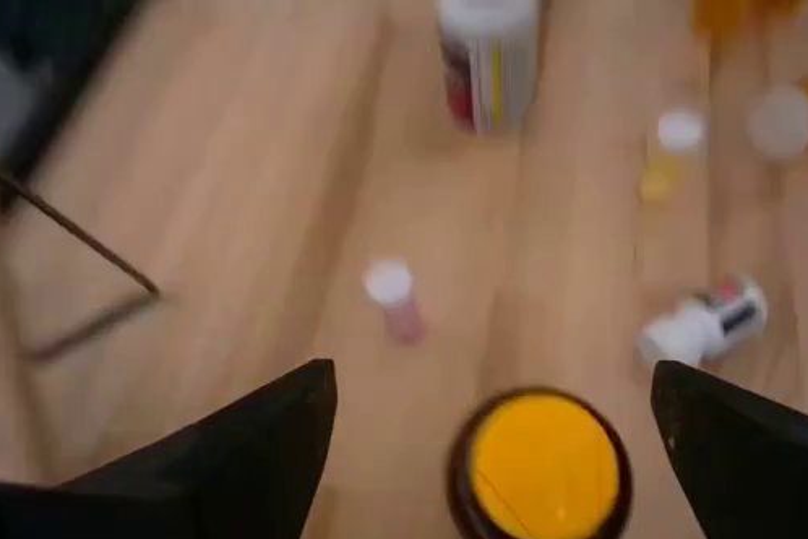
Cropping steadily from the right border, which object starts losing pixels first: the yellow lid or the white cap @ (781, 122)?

the white cap

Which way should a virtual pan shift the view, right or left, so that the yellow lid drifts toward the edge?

left

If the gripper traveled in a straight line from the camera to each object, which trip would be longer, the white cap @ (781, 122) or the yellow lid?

the white cap

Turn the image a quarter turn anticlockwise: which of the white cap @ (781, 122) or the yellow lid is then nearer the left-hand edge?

the white cap

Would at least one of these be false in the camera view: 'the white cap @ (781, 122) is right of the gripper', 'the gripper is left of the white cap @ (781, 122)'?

no

